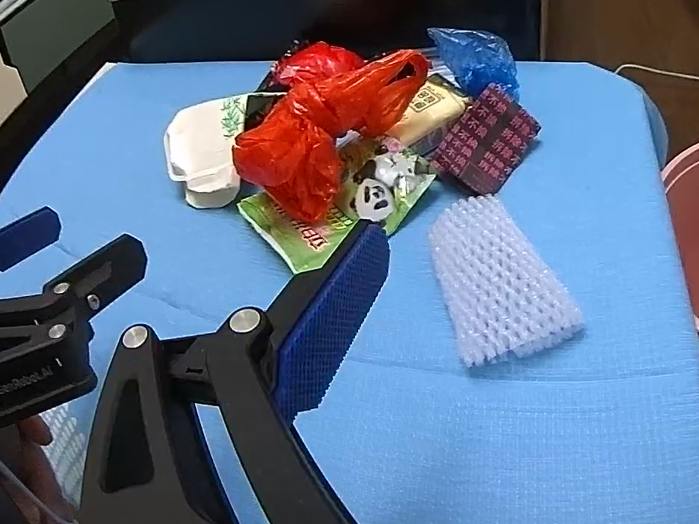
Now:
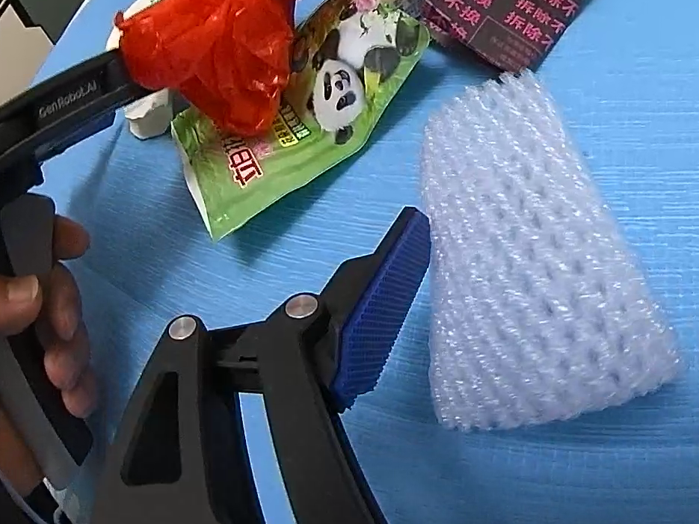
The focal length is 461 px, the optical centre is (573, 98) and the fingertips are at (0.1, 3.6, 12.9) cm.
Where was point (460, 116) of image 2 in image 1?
[453, 218]
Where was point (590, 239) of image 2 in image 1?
[532, 284]
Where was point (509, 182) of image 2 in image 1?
[483, 256]
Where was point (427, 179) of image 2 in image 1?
[438, 248]
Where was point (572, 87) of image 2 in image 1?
[516, 205]
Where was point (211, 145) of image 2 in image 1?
[278, 222]
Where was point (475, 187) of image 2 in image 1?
[464, 259]
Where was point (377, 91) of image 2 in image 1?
[403, 201]
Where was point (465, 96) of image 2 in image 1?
[455, 207]
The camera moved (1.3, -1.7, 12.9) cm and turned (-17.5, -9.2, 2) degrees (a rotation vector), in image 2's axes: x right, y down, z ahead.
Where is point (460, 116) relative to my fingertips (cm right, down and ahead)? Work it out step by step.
Match in image 1: (453, 218)
Lens distortion: small
Without the rotation = (453, 218) rotated by (17.5, 9.2, -2) degrees = (534, 76)
Parallax in x = 534 − 460 = 74 px
Pixels from centre = 534 − 573 = -39 px
Depth = (focal length × move right − pixels from centre × move ahead) / parallax = (461 × 1.3 − (-39) × 12.9) / 74 = (599.3 − (-503.1)) / 74 = 1102.4 / 74 = 14.9 cm
Right of the camera = (x − centre x) × depth / focal length = (460 − 573) × 14.9 / 461 = -3.7 cm
Down from the camera = (y − centre y) × depth / focal length = (116 − 98) × 14.9 / 461 = 0.6 cm
Offset = (right, down, depth) − fingertips = (-3.7, 0.6, 14.9) − (0.1, 3.6, 12.9) = (-3.8, -3.0, 2.0) cm
If I closed now, would that point be between the fingertips? no
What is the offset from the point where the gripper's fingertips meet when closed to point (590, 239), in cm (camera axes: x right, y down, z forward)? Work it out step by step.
Match in image 1: (532, 284)
Lens distortion: too large to triangulate
Depth by eye ≈ 11.3 cm
Right of the camera ≈ 0.5 cm
Down from the camera ≈ 3.6 cm
Offset = (right, down, depth) − fingertips = (0.5, 3.6, 11.3) − (0.1, 3.6, 12.9) = (0.4, 0.0, -1.6) cm
If I closed now, would that point be between the fingertips? yes
